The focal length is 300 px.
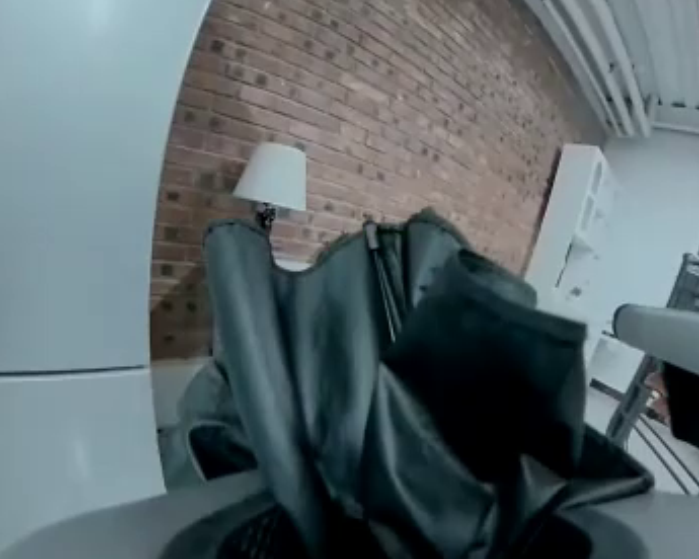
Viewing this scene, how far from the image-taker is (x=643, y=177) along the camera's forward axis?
215.4cm

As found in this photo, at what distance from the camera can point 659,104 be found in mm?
1940

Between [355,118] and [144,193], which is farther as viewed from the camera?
[355,118]

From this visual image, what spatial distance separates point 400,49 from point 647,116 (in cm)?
287.0

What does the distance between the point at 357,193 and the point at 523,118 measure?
1317mm

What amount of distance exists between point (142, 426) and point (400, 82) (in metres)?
1.384

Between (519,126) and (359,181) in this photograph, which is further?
(519,126)

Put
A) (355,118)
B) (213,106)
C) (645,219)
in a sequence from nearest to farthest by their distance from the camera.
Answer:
(213,106), (355,118), (645,219)

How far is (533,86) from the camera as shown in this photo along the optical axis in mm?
1607

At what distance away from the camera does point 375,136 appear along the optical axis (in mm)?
1185

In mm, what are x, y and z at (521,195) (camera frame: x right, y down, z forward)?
(1147, -602, 1849)

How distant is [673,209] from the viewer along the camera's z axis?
1921 mm

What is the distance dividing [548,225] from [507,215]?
1.412 feet

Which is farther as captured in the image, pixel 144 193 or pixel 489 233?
pixel 489 233

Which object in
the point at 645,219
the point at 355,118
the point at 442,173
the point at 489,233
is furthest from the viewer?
the point at 645,219

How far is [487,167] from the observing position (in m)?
1.590

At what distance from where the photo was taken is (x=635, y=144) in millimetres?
2211

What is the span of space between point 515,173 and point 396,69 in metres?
1.084

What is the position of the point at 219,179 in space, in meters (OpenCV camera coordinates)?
(-0.413, -0.318, 0.948)

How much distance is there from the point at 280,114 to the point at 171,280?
2.099ft

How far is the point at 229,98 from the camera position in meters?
0.884

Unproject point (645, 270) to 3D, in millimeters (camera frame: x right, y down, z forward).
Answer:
(2773, -161, 2094)

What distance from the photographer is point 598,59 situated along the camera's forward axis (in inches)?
58.04
